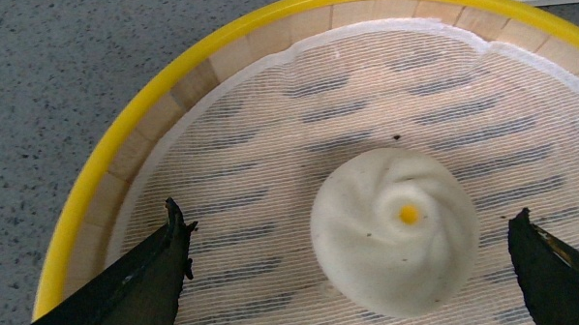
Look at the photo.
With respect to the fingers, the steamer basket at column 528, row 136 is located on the right.
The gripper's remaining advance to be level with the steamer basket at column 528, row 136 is 6.4 cm.
